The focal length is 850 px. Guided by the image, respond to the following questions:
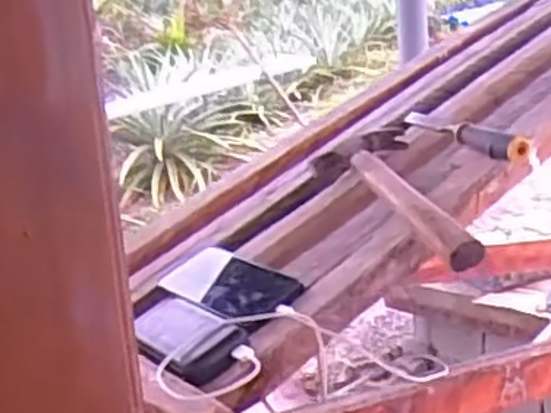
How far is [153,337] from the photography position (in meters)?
0.838

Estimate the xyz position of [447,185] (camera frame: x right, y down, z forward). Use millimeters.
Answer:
(197, -24, 953)

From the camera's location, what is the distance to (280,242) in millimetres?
1005

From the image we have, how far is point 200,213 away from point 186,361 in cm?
35.4

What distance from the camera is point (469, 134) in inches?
39.67

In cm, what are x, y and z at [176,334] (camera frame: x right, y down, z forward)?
(-8.9, 11.9, 81.4)

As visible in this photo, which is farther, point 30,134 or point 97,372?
point 97,372

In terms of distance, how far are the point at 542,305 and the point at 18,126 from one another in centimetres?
206.9

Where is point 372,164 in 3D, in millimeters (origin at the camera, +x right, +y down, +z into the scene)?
(119, -50, 1019)

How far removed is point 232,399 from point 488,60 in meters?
0.733

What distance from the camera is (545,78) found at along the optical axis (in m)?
1.144

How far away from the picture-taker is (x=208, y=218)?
3.627 ft

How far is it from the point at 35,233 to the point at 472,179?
705mm

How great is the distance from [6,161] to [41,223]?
0.024 m

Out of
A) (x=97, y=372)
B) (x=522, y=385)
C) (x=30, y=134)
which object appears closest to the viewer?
(x=30, y=134)

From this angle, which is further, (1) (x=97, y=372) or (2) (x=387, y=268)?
(2) (x=387, y=268)

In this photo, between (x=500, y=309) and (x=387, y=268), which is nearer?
(x=387, y=268)

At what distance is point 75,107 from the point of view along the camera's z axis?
0.941ft

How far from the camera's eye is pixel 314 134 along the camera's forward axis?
1.193 metres

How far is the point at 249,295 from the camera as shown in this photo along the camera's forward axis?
85.9 cm

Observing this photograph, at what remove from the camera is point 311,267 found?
0.913 metres

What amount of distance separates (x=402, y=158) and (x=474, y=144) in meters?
0.092

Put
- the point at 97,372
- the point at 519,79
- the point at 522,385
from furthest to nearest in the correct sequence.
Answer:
the point at 519,79
the point at 522,385
the point at 97,372
